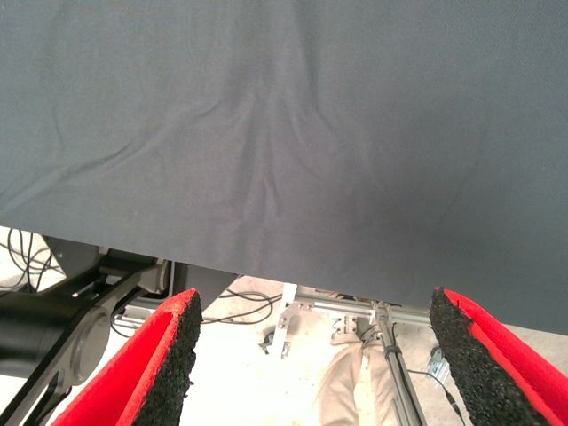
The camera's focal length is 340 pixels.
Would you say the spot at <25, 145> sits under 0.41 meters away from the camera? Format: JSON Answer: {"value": true}
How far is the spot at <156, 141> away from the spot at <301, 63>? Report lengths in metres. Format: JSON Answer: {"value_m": 0.119}
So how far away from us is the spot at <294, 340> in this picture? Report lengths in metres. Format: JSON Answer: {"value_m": 1.609}
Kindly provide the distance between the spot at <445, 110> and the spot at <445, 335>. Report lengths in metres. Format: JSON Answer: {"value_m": 0.200}
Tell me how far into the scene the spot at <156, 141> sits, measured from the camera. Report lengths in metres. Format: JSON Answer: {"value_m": 0.253}
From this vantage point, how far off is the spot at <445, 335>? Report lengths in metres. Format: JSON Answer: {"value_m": 0.088}
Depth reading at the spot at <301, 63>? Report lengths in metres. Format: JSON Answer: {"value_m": 0.231}
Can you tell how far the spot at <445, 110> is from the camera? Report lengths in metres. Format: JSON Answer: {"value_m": 0.241}
